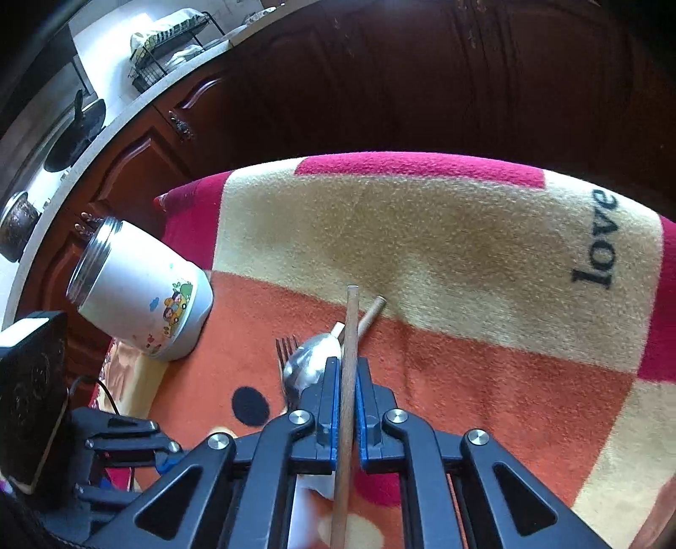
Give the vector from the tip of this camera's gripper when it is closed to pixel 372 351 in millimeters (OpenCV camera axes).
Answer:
(17, -7, 17)

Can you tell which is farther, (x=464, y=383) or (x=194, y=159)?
(x=194, y=159)

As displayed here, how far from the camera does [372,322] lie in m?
0.150

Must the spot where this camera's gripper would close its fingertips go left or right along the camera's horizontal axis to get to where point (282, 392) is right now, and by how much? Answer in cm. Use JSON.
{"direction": "left", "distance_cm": 3.9}

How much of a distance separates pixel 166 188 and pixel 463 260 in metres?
0.873

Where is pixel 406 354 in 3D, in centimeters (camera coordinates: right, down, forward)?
(3.6, 2.9, 13.7)

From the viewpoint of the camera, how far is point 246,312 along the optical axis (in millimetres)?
197

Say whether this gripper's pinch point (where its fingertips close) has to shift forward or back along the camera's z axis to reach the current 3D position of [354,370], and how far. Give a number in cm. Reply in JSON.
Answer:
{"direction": "back", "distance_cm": 2.2}

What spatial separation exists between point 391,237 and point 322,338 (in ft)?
0.232

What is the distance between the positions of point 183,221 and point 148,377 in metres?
0.194

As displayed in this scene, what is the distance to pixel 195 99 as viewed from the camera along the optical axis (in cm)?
58.1

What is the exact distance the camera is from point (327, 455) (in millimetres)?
66

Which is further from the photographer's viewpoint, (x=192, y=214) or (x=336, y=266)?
(x=192, y=214)

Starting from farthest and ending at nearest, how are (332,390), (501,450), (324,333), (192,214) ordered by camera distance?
(192,214) → (324,333) → (332,390) → (501,450)

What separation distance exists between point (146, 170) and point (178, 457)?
32.67 inches

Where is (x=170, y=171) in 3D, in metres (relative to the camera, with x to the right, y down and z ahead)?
(-0.545, -0.410, 0.627)

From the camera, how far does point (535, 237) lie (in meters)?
0.098

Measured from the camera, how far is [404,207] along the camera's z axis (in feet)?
0.440

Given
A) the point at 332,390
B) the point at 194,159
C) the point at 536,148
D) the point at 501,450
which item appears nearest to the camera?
the point at 501,450

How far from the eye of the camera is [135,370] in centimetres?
24.0

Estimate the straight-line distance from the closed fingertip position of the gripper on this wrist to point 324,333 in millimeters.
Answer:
35

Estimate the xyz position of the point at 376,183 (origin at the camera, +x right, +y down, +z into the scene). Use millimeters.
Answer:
(21, -68, 141)

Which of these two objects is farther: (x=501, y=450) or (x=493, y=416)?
(x=493, y=416)

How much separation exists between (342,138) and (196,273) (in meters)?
0.917

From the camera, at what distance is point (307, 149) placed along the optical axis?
101.6cm

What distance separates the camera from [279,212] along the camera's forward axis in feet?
0.604

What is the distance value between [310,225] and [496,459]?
164 mm
